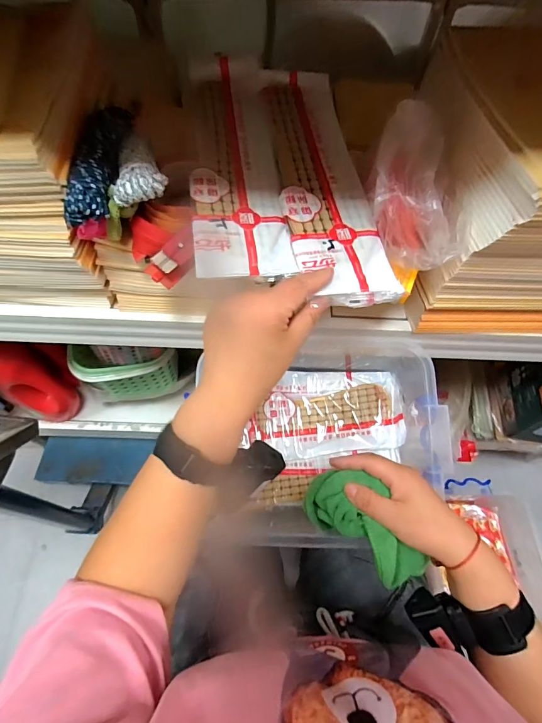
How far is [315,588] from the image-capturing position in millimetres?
483

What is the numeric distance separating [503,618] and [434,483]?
147mm

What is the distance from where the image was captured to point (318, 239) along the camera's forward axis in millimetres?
345

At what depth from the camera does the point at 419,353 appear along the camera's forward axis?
460 mm

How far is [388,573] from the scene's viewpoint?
0.37 m

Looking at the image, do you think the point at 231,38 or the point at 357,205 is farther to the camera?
the point at 231,38

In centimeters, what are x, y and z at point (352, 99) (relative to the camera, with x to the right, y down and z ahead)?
(13.7, -44.1, 61.2)

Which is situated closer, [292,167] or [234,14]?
[292,167]

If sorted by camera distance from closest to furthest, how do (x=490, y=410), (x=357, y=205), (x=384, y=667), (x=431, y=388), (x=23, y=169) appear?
(x=384, y=667) < (x=23, y=169) < (x=357, y=205) < (x=431, y=388) < (x=490, y=410)

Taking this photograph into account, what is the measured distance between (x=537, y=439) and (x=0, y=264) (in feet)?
3.00

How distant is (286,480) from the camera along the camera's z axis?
1.691 ft

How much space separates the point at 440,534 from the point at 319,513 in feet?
0.42

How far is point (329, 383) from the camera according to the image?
57.2cm

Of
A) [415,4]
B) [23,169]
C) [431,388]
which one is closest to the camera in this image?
[23,169]

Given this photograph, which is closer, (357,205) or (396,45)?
(357,205)

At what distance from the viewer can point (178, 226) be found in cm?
35.4

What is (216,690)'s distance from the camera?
0.21 m

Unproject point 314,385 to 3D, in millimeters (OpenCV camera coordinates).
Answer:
(68, 38, 570)

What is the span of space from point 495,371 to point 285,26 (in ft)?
2.51

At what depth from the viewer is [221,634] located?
0.43 meters

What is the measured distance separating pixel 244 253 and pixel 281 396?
0.871ft

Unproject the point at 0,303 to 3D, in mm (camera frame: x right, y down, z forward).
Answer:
(-345, -73, 464)

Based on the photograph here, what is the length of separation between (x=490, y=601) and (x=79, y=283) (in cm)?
51.9
